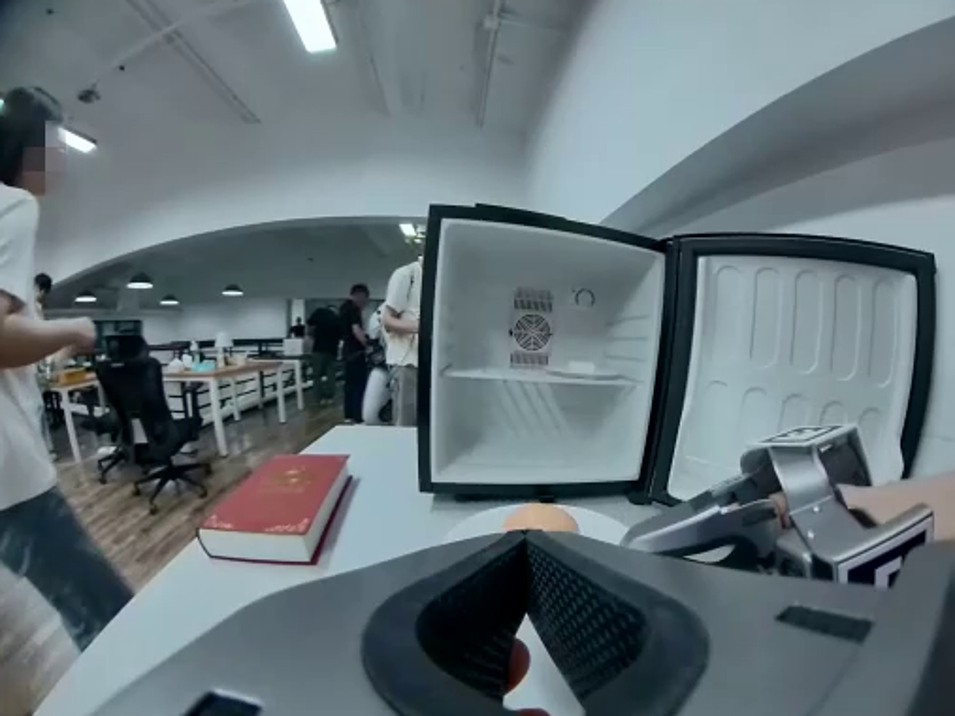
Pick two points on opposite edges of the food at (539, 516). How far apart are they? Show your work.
True size ≈ 5.2 cm
Edges: (507, 516), (573, 518)
Size in the image = sqrt((573 - 507)^2 + (518 - 516)^2) = 66 px
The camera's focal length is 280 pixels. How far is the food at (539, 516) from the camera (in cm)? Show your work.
Distance = focal length * true size / size in the image = 280 * 5.2 / 66 = 22.1 cm
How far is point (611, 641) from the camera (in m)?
0.061
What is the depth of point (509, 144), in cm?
216.0
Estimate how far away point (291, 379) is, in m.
3.808
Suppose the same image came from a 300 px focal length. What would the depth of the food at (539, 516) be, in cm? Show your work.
Distance = focal length * true size / size in the image = 300 * 5.2 / 66 = 23.6 cm
